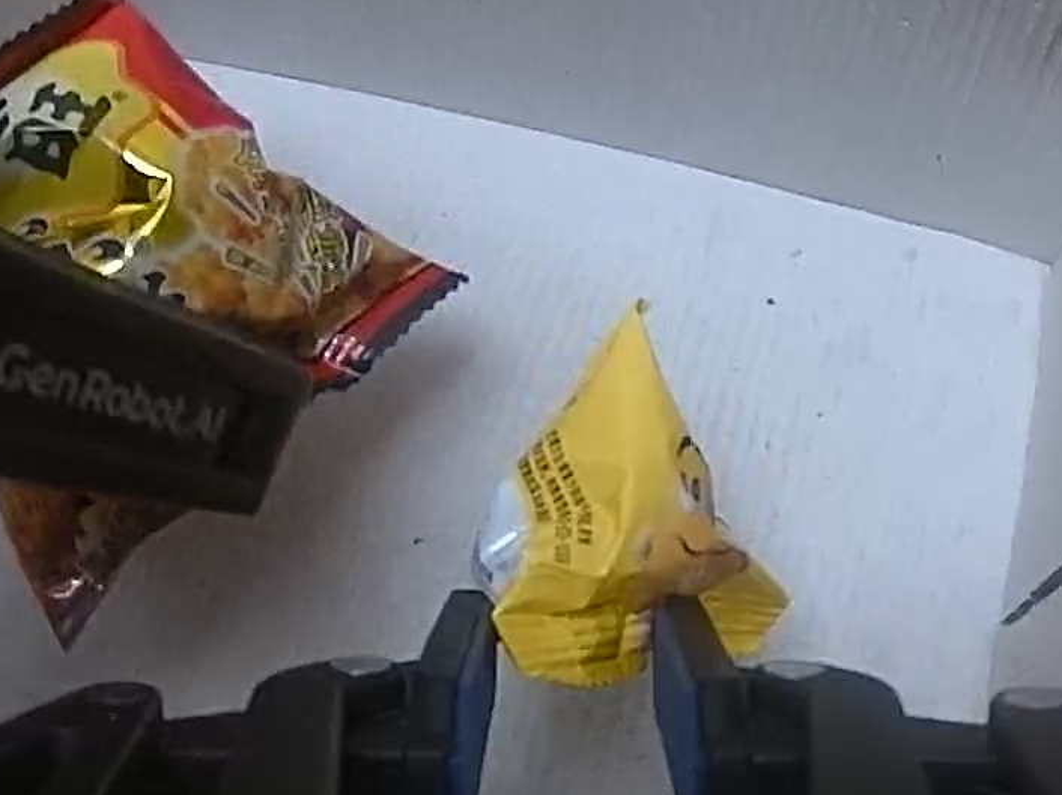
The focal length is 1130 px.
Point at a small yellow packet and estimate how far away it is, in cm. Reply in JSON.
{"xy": [617, 535], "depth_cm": 14.2}
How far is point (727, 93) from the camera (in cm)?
25.7
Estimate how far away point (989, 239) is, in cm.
27.0
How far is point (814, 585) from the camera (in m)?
0.230
